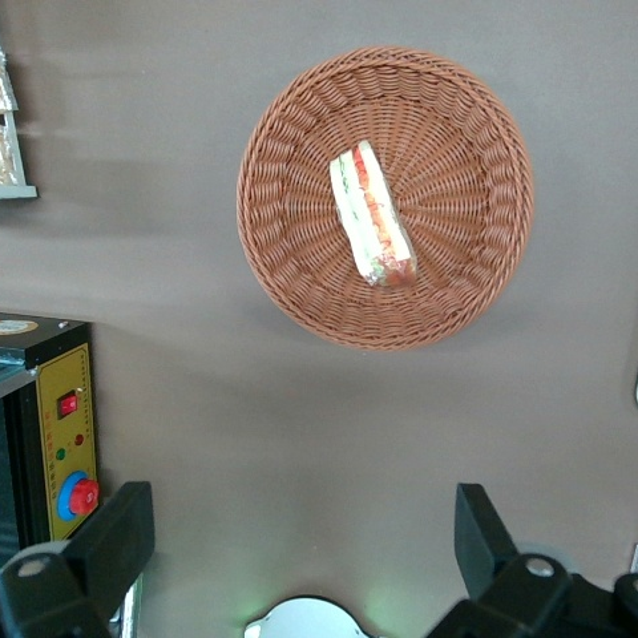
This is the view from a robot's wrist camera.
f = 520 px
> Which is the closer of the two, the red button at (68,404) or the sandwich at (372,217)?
the sandwich
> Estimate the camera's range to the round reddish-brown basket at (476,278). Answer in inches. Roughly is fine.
21 inches
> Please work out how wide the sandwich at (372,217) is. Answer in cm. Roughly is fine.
5 centimeters
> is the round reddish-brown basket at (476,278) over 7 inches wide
yes
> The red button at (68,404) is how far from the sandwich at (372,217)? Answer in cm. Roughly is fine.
43 centimeters
